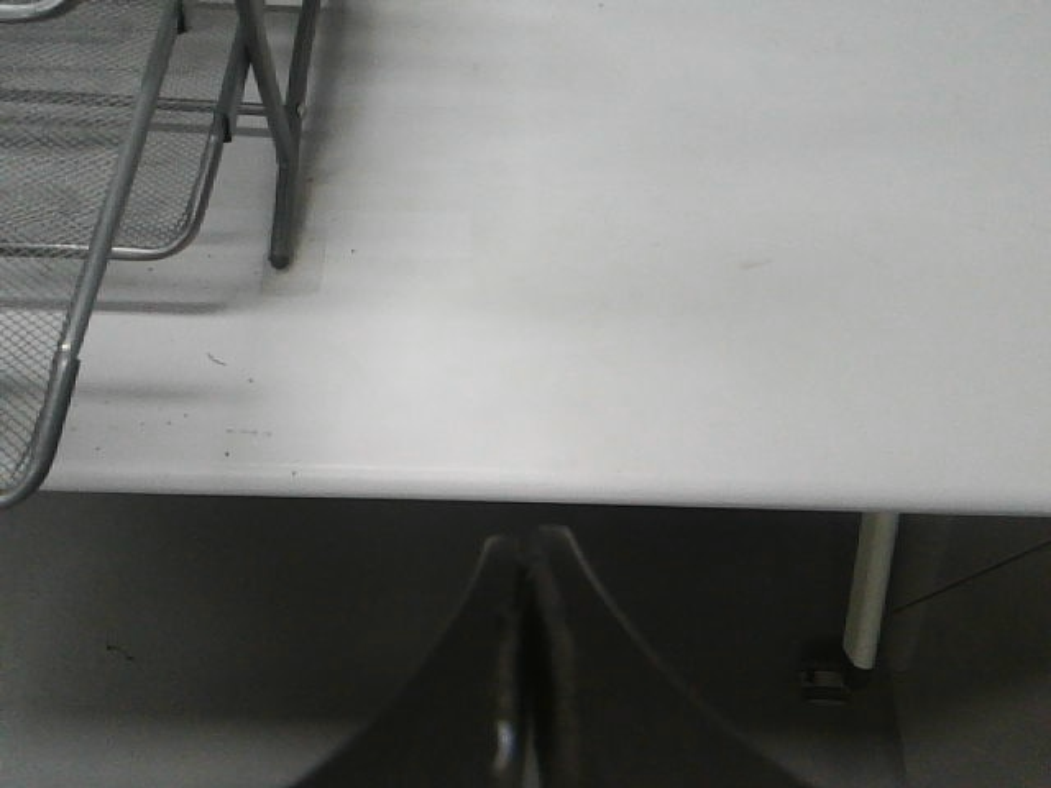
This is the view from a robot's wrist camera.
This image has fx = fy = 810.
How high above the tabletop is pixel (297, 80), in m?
Its height is 0.019 m.
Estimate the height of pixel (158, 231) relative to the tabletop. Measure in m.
Its height is 0.042 m.
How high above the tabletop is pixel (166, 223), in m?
It's 0.039 m up.
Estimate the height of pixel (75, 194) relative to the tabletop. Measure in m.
Its height is 0.024 m.
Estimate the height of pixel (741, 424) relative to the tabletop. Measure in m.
Its height is 0.000 m.
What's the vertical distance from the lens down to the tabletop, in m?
The camera is at 0.348 m.
